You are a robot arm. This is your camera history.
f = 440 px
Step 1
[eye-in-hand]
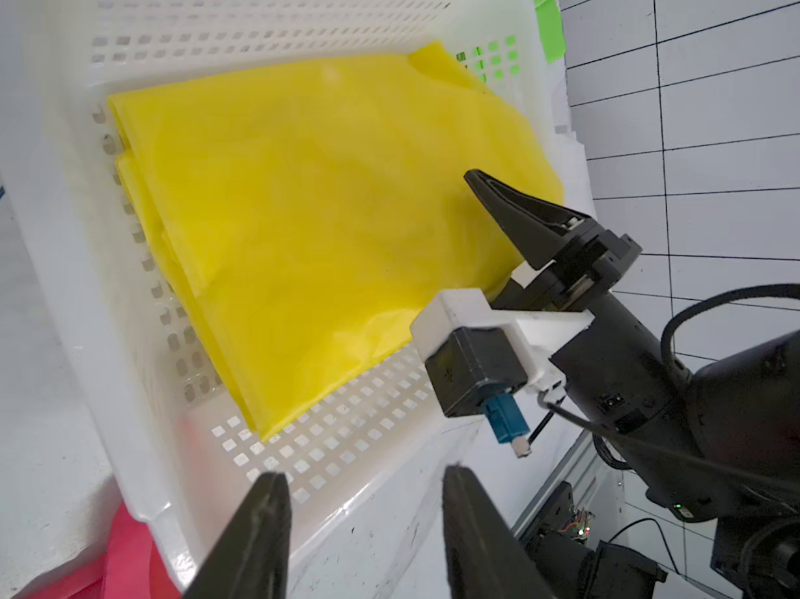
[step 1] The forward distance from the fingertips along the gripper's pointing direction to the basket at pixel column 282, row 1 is 21.2 cm.
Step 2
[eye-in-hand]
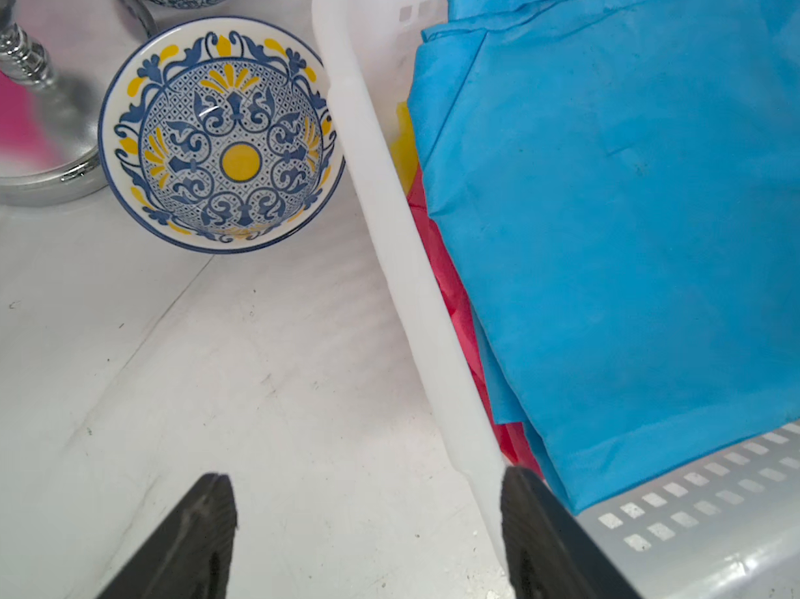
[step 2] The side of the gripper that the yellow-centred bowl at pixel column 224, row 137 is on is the left.
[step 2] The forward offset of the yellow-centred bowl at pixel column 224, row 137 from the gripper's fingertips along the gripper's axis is 19.8 cm.
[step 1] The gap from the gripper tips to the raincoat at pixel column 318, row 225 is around 17.2 cm.
